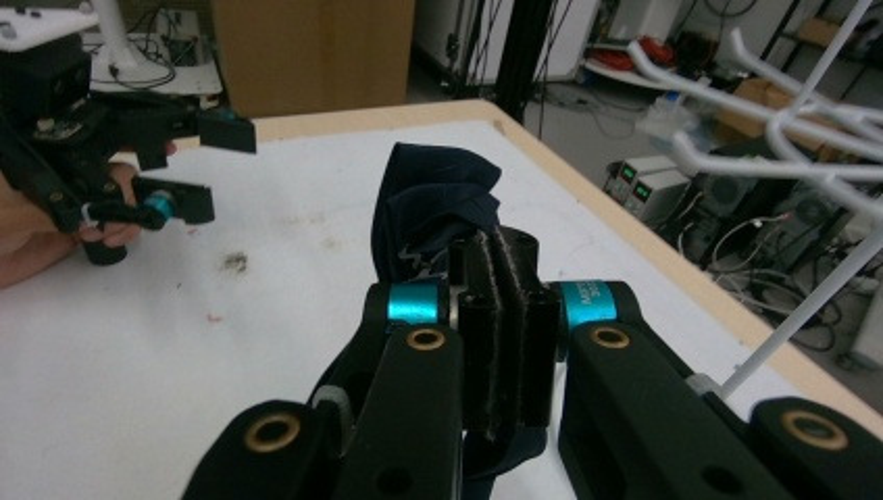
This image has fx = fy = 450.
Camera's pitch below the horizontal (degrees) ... 40
